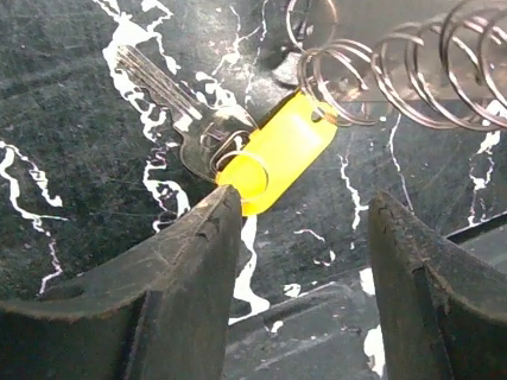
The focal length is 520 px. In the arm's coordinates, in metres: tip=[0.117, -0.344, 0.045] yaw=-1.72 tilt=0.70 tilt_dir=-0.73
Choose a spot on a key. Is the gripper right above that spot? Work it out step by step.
Key: pixel (216, 128)
Going straight down, the gripper lands at: (281, 180)
Gap right in the image ≈ -0.017 m
Gap up in the image ≈ 0.016 m
Image right, in the arm's axes = (cos(yaw), sin(yaw)) = (cos(-1.72), sin(-1.72)) = (-0.149, -0.989)
Image up, in the arm's axes = (-sin(yaw), cos(yaw)) = (0.989, -0.149)
Move = gap right × image right + gap up × image up = -0.017 × (-0.149, -0.989) + 0.016 × (0.989, -0.149) = (0.018, 0.014) m
Target = tip + move = (0.117, -0.344) + (0.018, 0.014) = (0.135, -0.330) m
Length of the move = √(0.018² + 0.014²) = 0.023 m
Lined up (within 0.02 m)? 0.023 ≥ 0.02, so no
